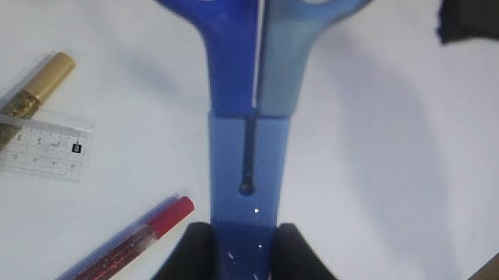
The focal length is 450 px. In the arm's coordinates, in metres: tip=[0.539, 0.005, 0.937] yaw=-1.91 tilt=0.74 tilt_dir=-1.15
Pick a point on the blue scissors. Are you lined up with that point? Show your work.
Blue scissors: at (247, 70)
Where the gripper would land, going straight down: (242, 255)
Error right in the picture ~ -0.019 m
Error up in the picture ~ 0.041 m
Picture right, in the arm's axes = (cos(yaw), sin(yaw)) = (cos(-1.91), sin(-1.91)) = (-0.333, -0.943)
Picture up, in the arm's axes = (-sin(yaw), cos(yaw)) = (0.943, -0.333)
Move = error right * picture right + error up * picture up = -0.019 * (-0.333, -0.943) + 0.041 * (0.943, -0.333) = (0.045, 0.004) m
Goal = tip + move = (0.539, 0.005) + (0.045, 0.004) = (0.584, 0.009) m
Length of the move = sqrt(0.045**2 + 0.004**2) = 0.045 m
Lined up (within 0.02 m)? 0.045 >= 0.02, so no
